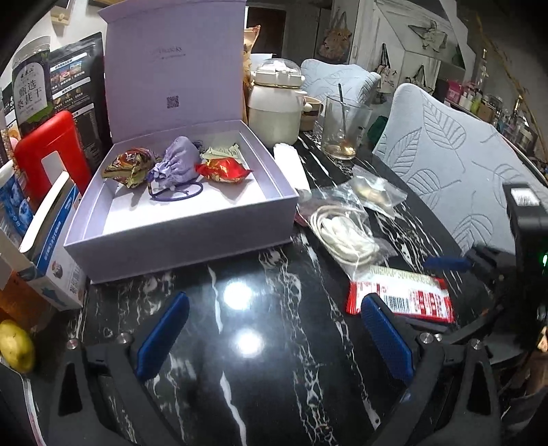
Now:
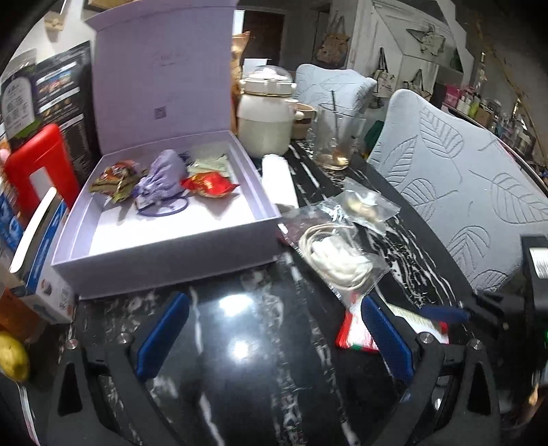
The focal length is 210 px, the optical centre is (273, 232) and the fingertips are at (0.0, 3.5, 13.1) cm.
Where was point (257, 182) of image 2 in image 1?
[272, 164]
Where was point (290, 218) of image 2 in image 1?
[303, 201]
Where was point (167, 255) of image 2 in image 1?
[184, 235]
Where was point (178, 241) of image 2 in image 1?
[196, 220]
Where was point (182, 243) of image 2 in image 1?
[199, 222]
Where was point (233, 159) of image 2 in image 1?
[245, 146]
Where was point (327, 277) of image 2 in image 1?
[333, 251]
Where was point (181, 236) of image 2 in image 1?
[198, 214]
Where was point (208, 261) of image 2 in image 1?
[227, 239]
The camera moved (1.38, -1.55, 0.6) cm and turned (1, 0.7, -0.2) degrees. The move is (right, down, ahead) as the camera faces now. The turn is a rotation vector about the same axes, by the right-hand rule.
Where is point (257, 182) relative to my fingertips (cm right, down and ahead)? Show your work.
Same point in image 1: (272, 164)
Lens distortion: small
Without the rotation = (272, 164) rotated by (-1, -0.7, 0.2) degrees = (270, 168)
Disparity in y = 168 − 182 = -14 px
Pixels from centre = 168 − 232 = -64 px
Depth = (focal length × move down − pixels from centre × move ahead) / disparity = (210 × (-1.55) − (-64) × 0.6) / (-14) = (-325.5 − (-38.4)) / (-14) = -287.1 / (-14) = 20.5 cm
Right of the camera = (x − centre x) × depth / focal length = (257 − 273) × 20.5 / 210 = -1.6 cm
Down from the camera = (y − centre y) × depth / focal length = (182 − 232) × 20.5 / 210 = -4.9 cm
From the fingertips = (right, down, depth) − fingertips = (-1.6, -4.9, 20.5) − (0.0, 3.5, 13.1) = (-1.6, -8.4, 7.4) cm
If I closed now, would that point be between the fingertips? no
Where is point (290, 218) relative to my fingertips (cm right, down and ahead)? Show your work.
Same point in image 1: (303, 201)
Lens distortion: small
Without the rotation = (303, 201) rotated by (-1, -0.7, 0.2) degrees = (300, 205)
Disparity in y = 205 − 218 = -13 px
Pixels from centre = 205 − 232 = -27 px
Depth = (focal length × move down − pixels from centre × move ahead) / disparity = (210 × (-1.55) − (-27) × 0.6) / (-13) = (-325.5 − (-16.2)) / (-13) = -309.3 / (-13) = 23.8 cm
Right of the camera = (x − centre x) × depth / focal length = (290 − 273) × 23.8 / 210 = 1.9 cm
Down from the camera = (y − centre y) × depth / focal length = (218 − 232) × 23.8 / 210 = -1.6 cm
From the fingertips = (right, down, depth) − fingertips = (1.9, -1.6, 23.8) − (0.0, 3.5, 13.1) = (1.9, -5.1, 10.7) cm
If I closed now, would that point be between the fingertips? no
